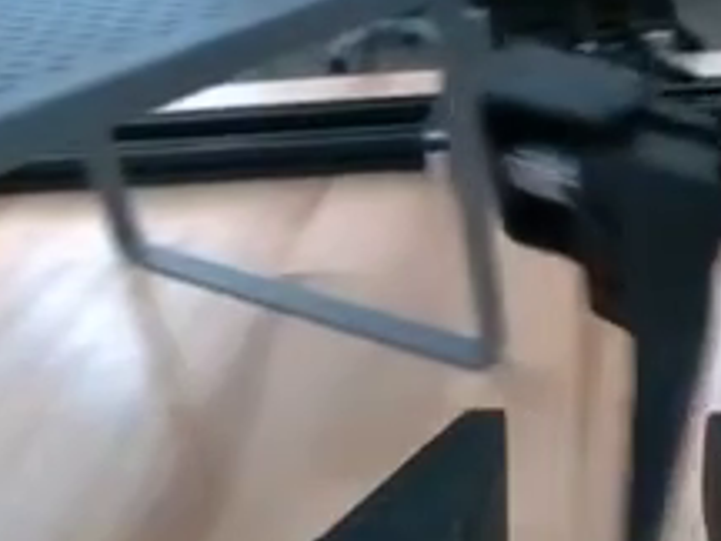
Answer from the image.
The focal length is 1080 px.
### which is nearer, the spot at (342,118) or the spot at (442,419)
The spot at (442,419) is the nearer one.

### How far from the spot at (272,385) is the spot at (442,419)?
About 0.074 metres, straight-line.

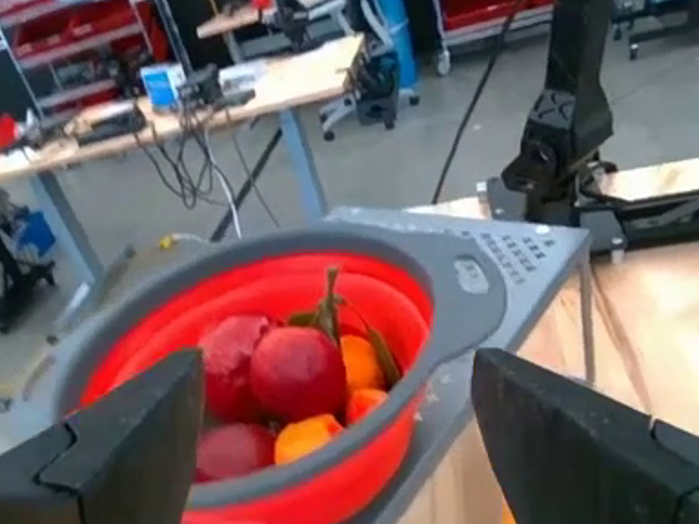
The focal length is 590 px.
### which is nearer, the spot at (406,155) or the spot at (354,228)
The spot at (354,228) is the nearer one.

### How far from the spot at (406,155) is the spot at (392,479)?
About 3.009 metres, straight-line.

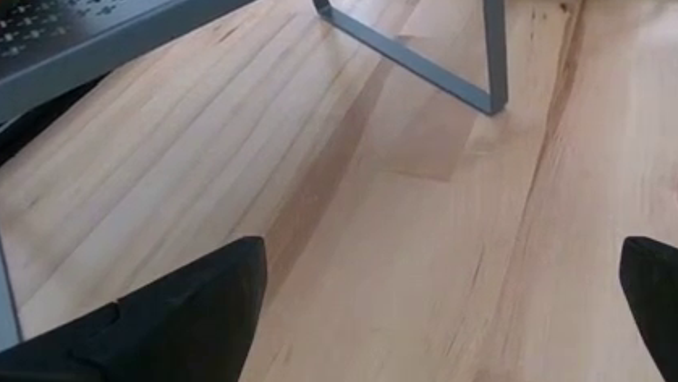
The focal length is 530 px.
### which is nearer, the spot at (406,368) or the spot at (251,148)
The spot at (406,368) is the nearer one.

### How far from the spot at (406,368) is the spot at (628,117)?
About 0.207 metres, straight-line.

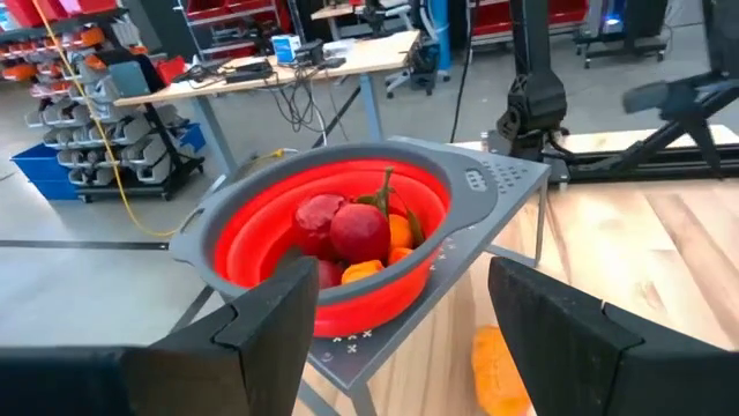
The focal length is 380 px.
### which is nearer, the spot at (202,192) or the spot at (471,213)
The spot at (471,213) is the nearer one.

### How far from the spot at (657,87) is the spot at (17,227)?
About 3.880 metres, straight-line.

